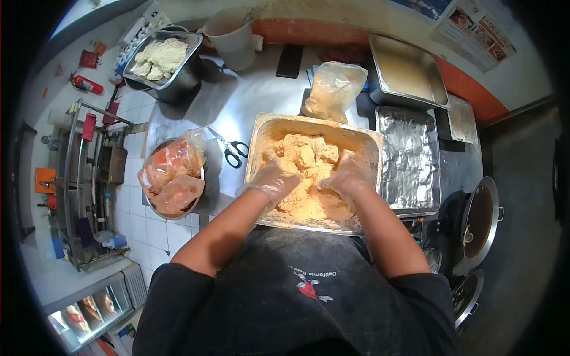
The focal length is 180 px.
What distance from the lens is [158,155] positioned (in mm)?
432

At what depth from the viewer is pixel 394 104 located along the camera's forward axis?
0.55 m

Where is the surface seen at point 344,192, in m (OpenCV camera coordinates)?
(0.121, 0.030, 0.397)

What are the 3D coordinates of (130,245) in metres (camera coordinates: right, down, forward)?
(-1.875, 0.782, 1.397)

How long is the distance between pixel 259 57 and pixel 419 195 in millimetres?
790

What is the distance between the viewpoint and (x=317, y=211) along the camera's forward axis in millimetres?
512

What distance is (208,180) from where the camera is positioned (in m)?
0.56

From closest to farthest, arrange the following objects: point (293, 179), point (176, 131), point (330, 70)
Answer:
1. point (293, 179)
2. point (330, 70)
3. point (176, 131)

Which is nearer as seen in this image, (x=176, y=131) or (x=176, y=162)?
(x=176, y=162)

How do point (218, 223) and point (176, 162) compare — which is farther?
point (176, 162)

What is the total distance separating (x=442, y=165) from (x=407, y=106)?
51.0 cm

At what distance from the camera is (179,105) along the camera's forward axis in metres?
0.56

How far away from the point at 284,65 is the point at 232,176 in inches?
17.27

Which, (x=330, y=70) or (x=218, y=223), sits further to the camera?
(x=330, y=70)

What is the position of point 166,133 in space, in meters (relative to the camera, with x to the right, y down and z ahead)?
(-0.475, -0.175, 0.560)

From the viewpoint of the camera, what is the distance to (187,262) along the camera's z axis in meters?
0.26

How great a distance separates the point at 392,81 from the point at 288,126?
428 mm

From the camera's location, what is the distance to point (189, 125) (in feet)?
1.86

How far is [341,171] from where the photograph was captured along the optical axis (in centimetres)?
40.6

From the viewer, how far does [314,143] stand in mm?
475

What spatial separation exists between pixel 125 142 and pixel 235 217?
2.30 m

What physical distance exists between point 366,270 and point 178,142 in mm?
558

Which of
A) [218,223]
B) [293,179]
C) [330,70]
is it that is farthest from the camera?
[330,70]
